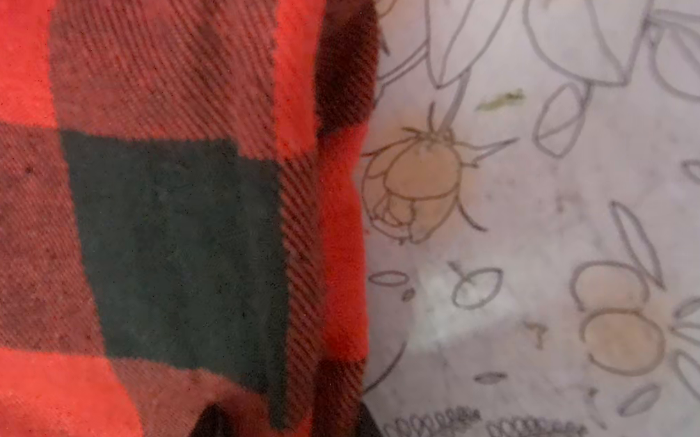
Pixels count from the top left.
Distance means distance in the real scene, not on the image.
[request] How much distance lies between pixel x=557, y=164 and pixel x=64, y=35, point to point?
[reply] approx 0.076 metres
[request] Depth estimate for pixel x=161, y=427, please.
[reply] I'd estimate 0.092 metres.
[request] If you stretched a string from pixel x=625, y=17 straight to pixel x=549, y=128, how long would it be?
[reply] My estimate is 0.017 metres.
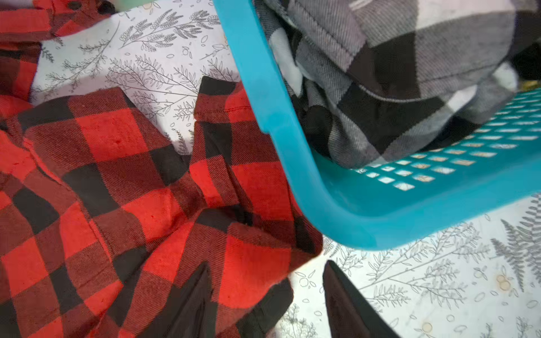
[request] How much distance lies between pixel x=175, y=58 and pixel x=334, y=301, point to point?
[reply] approx 0.236 metres
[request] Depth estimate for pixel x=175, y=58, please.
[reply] I'd estimate 0.201 metres.
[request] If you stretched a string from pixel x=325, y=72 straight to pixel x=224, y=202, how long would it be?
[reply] My estimate is 0.125 metres.
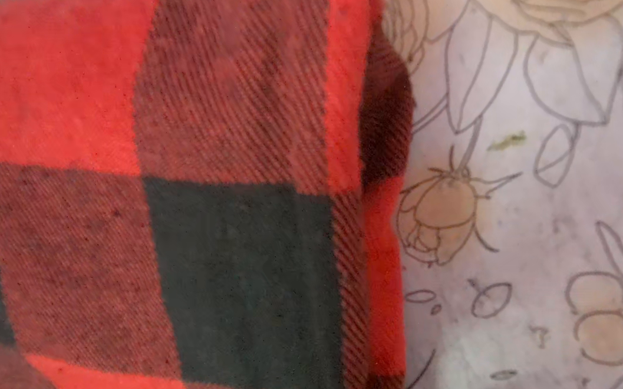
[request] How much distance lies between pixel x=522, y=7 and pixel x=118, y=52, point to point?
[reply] approx 0.071 metres
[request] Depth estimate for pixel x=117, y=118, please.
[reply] I'd estimate 0.076 metres.
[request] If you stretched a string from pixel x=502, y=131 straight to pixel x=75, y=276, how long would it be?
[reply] My estimate is 0.091 metres.
